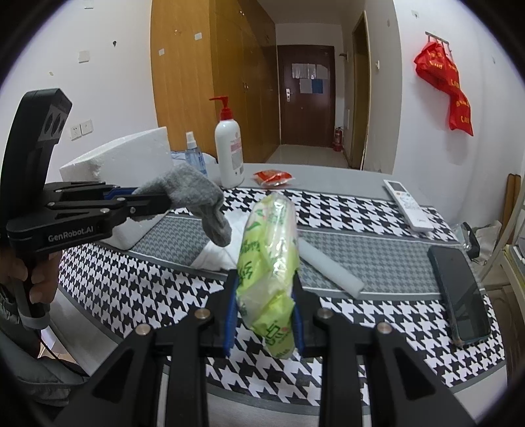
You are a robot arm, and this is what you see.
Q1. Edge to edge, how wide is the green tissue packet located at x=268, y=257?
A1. Something like 1.1 inches.

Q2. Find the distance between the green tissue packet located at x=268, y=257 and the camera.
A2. Roughly 4.0 inches.

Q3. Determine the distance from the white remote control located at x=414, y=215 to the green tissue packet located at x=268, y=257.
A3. Just about 12.5 inches.

